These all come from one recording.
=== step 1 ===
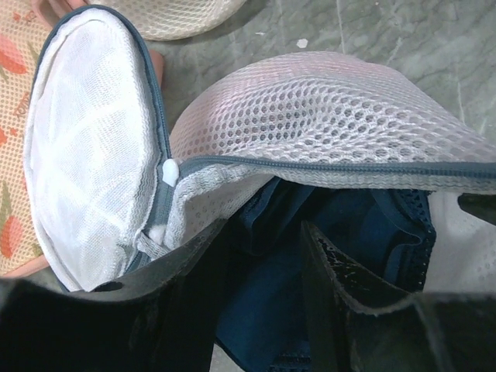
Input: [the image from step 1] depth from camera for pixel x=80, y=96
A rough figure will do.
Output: Close to 0.17 m.
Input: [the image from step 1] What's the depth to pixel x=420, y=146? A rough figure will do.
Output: Pixel x=420, y=146 sits about 0.10 m away.
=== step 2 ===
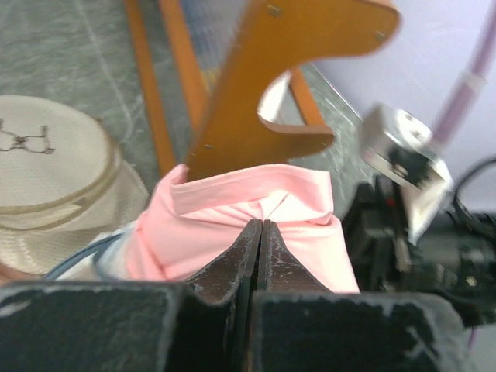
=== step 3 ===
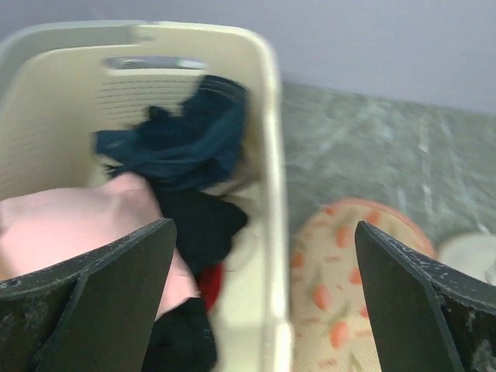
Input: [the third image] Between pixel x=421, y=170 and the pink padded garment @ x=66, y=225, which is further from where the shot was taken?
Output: The more distant is pixel x=421, y=170.
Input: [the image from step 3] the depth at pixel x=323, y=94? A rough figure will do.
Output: I'd say 0.56 m.
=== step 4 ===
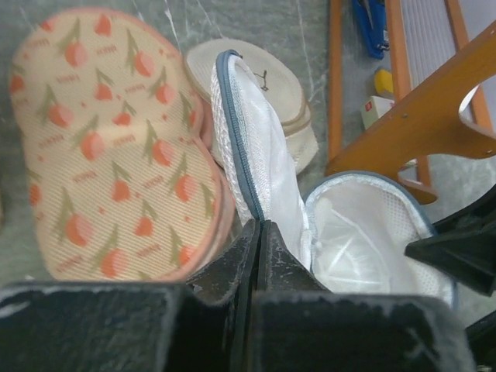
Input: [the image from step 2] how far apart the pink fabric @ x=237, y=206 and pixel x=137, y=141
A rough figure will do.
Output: Roughly 0.33 m.
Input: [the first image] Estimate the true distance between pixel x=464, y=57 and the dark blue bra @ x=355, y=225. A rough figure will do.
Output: Roughly 0.14 m.
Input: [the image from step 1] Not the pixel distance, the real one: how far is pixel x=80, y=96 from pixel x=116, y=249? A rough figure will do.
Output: approx 0.07 m
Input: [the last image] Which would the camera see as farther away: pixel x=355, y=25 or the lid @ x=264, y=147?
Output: The farther one is pixel x=355, y=25.
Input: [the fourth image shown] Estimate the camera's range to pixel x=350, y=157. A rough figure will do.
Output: Approximately 0.41 m.
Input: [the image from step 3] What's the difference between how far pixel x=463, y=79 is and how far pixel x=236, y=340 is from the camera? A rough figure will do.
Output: 0.10 m.
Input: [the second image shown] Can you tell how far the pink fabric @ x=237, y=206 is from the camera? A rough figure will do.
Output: Roughly 0.16 m.
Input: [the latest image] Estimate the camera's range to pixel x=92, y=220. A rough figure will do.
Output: About 0.32 m from the camera.
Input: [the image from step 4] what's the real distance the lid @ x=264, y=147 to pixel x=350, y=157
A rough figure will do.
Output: The distance is about 0.28 m.
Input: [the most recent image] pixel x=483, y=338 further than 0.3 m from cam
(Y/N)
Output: Y
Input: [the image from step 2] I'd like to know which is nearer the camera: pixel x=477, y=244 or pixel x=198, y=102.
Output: Pixel x=477, y=244 is the nearer one.
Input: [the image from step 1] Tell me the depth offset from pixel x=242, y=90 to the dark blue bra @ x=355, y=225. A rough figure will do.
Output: Just about 0.04 m.
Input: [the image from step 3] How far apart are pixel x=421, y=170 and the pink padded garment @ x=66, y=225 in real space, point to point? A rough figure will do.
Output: ~0.46 m
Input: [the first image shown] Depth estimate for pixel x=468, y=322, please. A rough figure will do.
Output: Roughly 0.03 m from the viewpoint.
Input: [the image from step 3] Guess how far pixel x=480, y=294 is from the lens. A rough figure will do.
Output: The camera is 0.07 m from pixel x=480, y=294.
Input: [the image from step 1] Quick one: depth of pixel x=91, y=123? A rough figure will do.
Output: Roughly 0.16 m.
